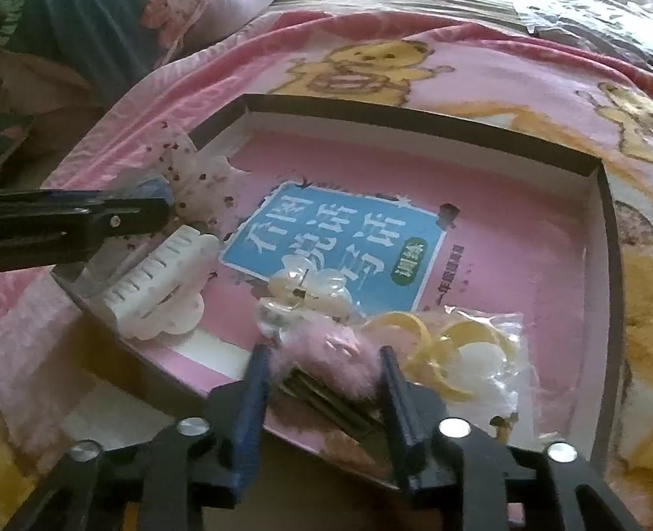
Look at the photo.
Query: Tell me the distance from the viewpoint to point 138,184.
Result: 190 millimetres
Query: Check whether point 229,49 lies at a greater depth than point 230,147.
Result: yes
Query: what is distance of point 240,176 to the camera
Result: 208 millimetres
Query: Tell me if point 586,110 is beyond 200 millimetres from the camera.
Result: yes
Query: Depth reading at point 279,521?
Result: 126 millimetres
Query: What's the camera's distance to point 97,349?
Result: 193 millimetres
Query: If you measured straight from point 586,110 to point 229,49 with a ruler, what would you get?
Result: 499 millimetres
